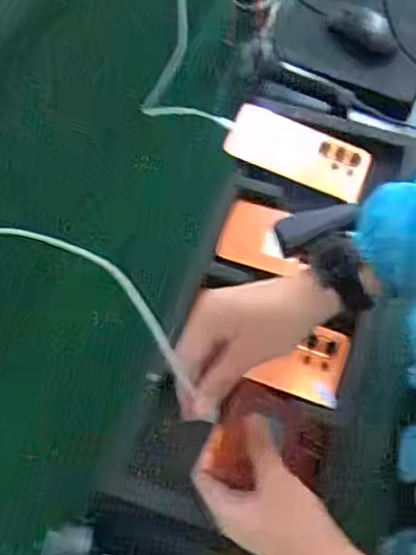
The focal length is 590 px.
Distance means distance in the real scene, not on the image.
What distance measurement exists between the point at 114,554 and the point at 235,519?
0.578 ft

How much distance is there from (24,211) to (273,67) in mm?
349

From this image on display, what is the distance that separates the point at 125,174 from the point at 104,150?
1.37 inches

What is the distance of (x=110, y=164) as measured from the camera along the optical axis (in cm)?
67.3

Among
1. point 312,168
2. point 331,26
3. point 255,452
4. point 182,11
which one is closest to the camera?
point 255,452

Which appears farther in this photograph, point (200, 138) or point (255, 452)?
point (200, 138)

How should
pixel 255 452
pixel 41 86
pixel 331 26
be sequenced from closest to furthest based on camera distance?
pixel 255 452 → pixel 41 86 → pixel 331 26

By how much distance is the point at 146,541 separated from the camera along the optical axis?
0.59m

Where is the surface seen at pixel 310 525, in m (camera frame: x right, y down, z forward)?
(0.076, 0.178, 0.442)

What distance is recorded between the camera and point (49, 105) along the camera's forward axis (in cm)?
63.8

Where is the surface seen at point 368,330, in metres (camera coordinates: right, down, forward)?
(0.160, 0.052, 0.577)

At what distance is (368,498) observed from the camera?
22.26 inches

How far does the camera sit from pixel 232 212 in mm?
698

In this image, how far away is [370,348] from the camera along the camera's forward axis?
57.9cm

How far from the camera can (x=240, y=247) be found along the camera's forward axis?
2.317 feet

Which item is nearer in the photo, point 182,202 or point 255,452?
point 255,452

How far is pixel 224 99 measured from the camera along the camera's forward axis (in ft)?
2.42

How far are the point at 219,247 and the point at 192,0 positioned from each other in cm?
33.1

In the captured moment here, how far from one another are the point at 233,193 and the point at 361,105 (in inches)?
8.80

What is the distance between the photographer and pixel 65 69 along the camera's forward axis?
619 millimetres

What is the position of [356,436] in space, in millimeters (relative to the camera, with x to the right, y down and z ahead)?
(146, 153, 580)

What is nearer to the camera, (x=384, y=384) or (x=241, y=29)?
(x=384, y=384)

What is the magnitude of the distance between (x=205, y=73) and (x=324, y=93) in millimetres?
160
